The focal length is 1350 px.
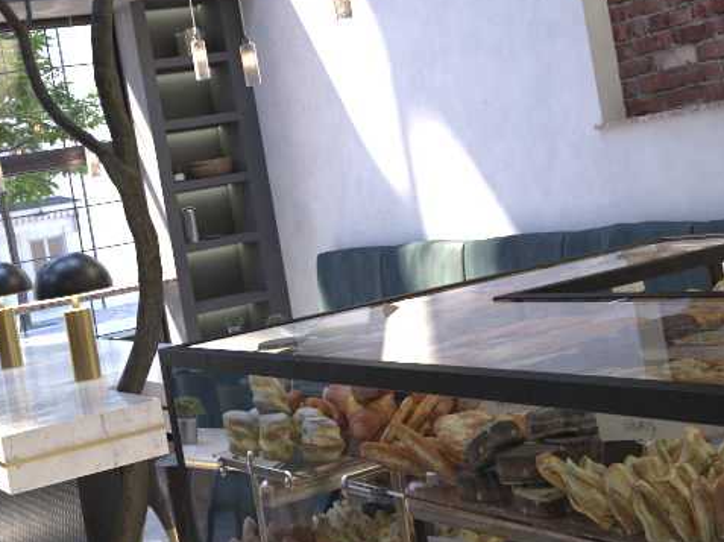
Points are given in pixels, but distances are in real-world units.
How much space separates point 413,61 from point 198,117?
7.26 feet

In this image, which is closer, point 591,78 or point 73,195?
point 591,78

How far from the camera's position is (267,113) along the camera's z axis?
930 centimetres

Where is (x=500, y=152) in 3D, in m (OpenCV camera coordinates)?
(0.72, -0.62, 6.97)

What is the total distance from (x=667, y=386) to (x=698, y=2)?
15.7ft

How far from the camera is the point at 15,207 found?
9032 mm

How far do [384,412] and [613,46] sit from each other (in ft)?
15.8

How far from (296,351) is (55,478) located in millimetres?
1660

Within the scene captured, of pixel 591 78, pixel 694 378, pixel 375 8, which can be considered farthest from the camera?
pixel 375 8

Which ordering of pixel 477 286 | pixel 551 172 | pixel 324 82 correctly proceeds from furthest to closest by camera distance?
pixel 324 82, pixel 551 172, pixel 477 286

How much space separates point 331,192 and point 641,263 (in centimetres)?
626

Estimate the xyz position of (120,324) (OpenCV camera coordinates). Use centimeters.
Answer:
(-167, 36, 936)

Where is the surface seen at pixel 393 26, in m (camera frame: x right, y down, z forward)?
(0.18, -1.40, 7.65)

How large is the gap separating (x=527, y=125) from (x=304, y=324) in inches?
174

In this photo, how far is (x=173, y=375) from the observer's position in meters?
2.41

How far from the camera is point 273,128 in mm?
9256

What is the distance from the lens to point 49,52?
30.0 ft

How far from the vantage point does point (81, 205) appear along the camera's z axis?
924cm

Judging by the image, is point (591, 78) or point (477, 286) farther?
point (591, 78)

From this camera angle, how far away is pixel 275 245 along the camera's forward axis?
31.1ft

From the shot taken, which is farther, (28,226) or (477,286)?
(28,226)

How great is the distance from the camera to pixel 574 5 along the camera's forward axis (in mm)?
6222

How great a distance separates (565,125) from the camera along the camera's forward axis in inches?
254
